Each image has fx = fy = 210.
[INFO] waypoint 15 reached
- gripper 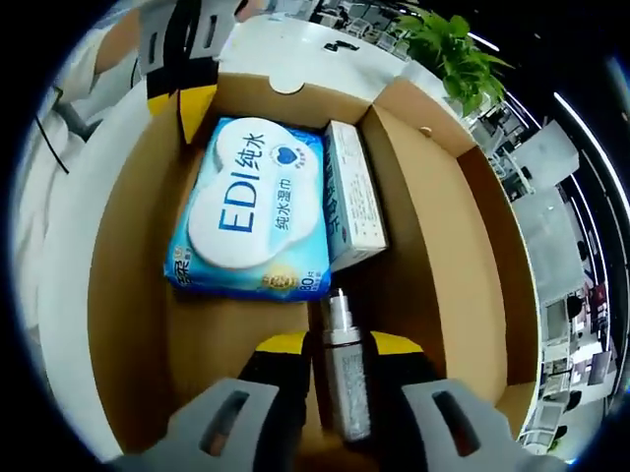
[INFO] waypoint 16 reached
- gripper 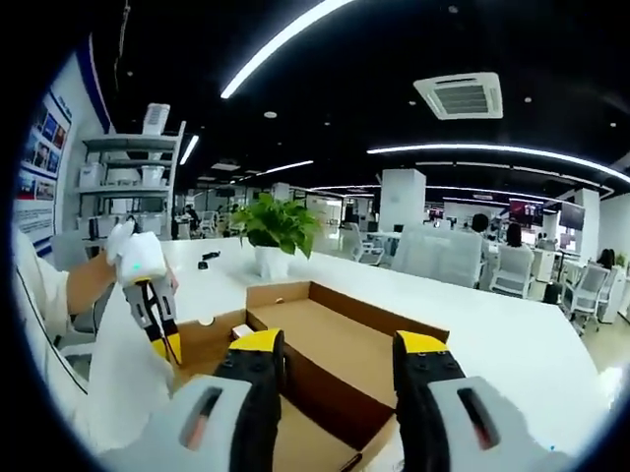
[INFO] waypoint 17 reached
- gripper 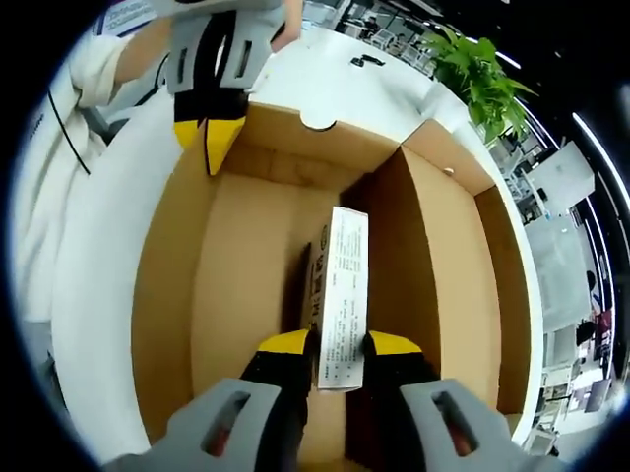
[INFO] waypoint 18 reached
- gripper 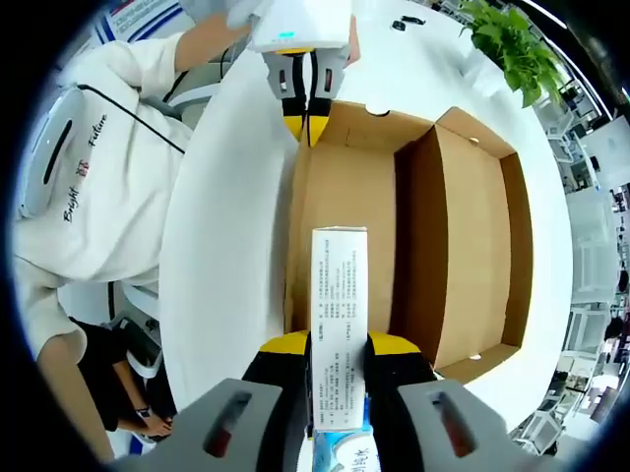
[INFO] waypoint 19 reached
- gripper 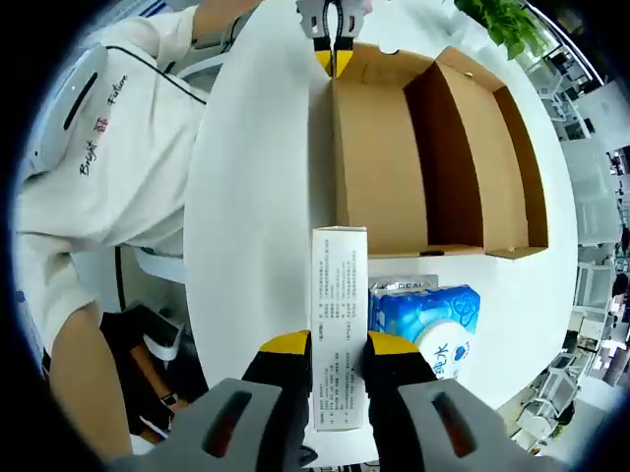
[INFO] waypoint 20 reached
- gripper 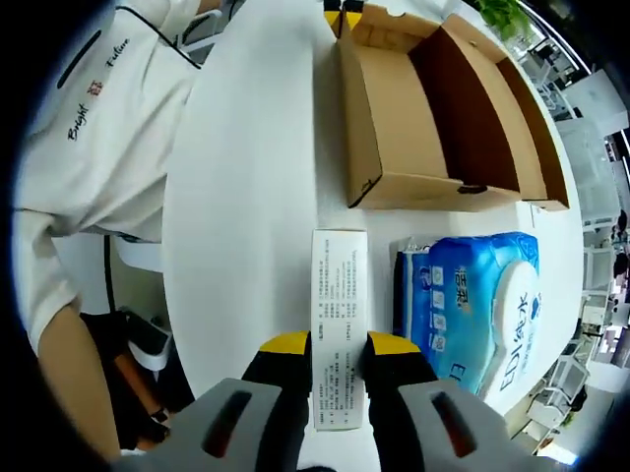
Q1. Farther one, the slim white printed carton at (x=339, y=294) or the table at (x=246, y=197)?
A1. table

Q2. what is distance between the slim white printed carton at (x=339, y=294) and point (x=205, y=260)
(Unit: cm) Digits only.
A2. 15.2

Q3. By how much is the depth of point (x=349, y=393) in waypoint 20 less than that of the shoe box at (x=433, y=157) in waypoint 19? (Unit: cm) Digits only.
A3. 17.3

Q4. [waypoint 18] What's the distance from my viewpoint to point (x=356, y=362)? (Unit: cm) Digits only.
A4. 8.9

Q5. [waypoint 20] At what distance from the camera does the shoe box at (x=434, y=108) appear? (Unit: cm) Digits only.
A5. 22.8

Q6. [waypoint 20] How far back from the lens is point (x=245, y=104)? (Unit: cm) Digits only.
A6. 19.3

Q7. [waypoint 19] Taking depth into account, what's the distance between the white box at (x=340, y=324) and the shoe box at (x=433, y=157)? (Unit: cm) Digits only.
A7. 27.0

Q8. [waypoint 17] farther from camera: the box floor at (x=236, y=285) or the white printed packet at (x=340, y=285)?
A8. box floor

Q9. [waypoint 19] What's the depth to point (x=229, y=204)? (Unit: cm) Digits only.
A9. 24.6

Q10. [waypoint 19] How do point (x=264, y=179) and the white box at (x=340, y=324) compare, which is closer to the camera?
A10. white box at (x=340, y=324)

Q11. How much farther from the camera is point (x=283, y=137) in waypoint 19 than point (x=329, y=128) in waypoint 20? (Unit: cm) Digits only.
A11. 5.3

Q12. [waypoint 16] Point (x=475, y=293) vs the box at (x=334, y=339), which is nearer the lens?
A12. box at (x=334, y=339)

